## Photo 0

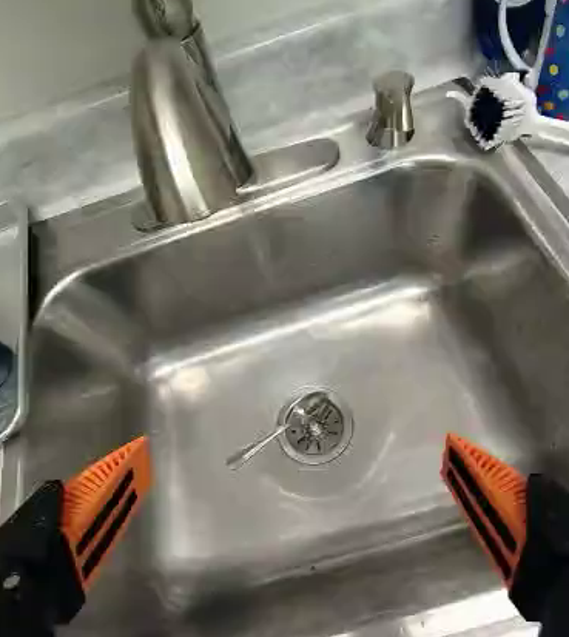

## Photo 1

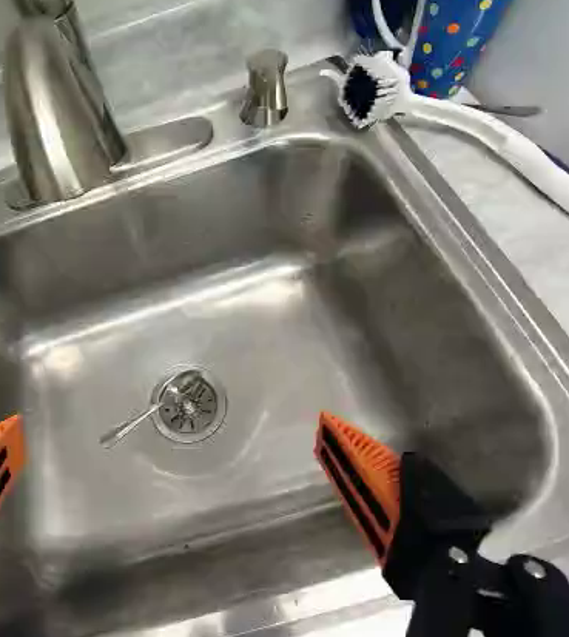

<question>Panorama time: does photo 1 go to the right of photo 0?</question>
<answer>Yes</answer>
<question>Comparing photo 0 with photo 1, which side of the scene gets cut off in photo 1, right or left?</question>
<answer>Left</answer>
